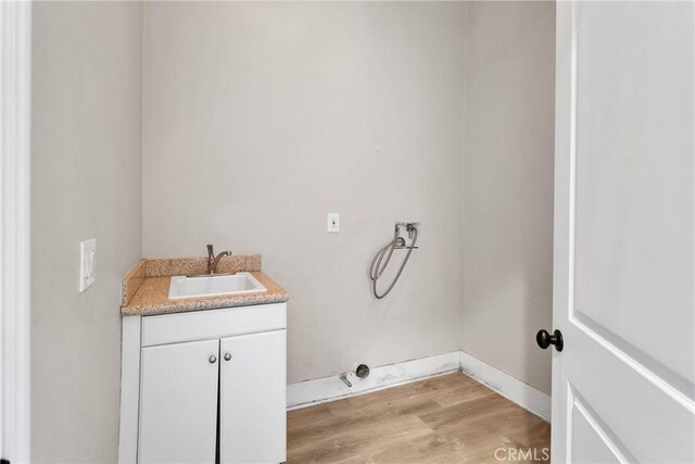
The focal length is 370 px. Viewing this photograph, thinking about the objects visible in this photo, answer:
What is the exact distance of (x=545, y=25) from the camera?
6.96 feet

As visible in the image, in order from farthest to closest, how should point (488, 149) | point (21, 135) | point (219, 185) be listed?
point (488, 149), point (219, 185), point (21, 135)

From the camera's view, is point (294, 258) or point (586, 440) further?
point (294, 258)

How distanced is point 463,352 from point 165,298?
6.95 ft

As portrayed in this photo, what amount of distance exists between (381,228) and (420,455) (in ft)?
4.27

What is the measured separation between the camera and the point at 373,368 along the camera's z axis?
246 cm

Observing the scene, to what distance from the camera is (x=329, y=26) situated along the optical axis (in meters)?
2.29

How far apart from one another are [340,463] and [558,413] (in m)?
1.11

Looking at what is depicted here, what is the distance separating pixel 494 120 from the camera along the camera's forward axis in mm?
2484

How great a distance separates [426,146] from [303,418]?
1.92m

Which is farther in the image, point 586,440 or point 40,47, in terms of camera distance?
point 586,440

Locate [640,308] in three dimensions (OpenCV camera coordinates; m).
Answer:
(0.50, 0.13, 0.64)

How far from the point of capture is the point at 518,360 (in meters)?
2.31

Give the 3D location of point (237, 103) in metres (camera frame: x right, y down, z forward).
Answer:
(-0.62, -0.72, 2.09)

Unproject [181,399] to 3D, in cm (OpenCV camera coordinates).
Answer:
(-65, 66, 147)

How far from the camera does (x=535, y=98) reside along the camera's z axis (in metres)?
2.19

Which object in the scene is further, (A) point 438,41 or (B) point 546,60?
(A) point 438,41

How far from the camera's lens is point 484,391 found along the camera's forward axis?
2426mm

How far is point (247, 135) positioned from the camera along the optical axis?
2117mm

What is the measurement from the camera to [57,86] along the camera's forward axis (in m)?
0.71

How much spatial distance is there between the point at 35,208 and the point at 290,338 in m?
1.77

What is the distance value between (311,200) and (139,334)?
46.4 inches

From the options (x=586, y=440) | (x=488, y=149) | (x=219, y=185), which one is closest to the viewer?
(x=586, y=440)
